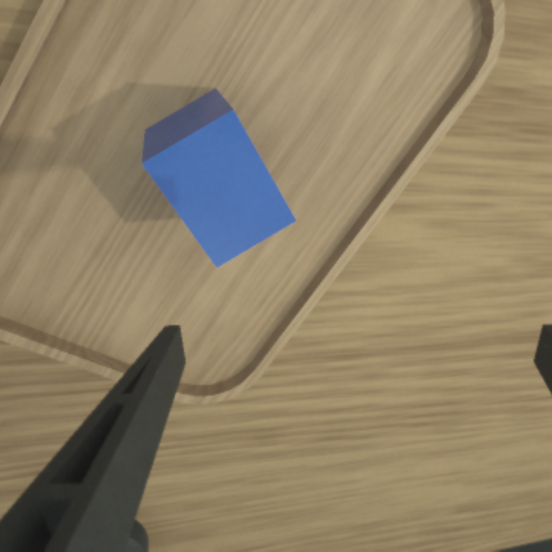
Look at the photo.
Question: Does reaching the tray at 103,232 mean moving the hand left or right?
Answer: left

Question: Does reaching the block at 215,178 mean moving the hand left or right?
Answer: left

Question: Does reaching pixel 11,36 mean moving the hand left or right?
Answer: left

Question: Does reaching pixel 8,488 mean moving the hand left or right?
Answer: left

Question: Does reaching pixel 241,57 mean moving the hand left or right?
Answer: left

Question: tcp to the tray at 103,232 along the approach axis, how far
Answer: about 14.7 cm

